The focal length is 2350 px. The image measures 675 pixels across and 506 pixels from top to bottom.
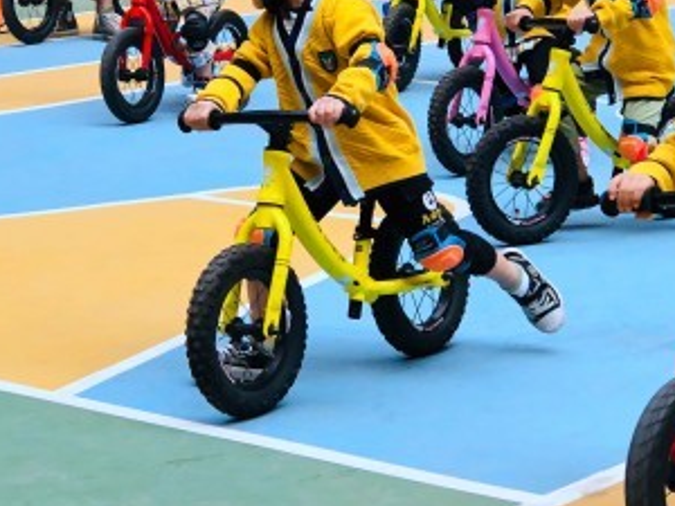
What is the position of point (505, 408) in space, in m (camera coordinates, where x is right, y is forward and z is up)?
(0.49, 6.91, -0.45)

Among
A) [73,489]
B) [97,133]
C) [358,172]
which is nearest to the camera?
[73,489]

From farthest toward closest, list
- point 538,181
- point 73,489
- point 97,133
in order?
point 97,133 > point 538,181 > point 73,489

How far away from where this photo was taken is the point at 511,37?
1080cm

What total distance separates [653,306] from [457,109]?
260 centimetres

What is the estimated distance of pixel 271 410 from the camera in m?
6.92

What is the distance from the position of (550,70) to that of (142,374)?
272 cm

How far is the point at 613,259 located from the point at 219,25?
408 cm

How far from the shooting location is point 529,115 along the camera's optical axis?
9265 mm

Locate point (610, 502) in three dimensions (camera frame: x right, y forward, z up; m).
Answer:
(0.69, 5.98, -0.63)

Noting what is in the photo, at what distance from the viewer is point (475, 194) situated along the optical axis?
9027 mm

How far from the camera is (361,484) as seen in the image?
6.18 m

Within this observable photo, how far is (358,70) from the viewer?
698 centimetres

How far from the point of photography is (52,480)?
246 inches

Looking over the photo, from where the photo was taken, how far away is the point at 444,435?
6654mm

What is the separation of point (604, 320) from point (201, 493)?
2.24 m

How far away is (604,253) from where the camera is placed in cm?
908

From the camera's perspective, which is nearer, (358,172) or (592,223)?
(358,172)

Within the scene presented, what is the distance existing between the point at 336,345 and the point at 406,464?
56.6 inches

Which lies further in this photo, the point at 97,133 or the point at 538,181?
the point at 97,133

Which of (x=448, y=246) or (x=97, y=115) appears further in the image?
(x=97, y=115)

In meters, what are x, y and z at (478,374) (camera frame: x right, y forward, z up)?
(0.44, 7.32, -0.38)

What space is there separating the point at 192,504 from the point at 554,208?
3627mm
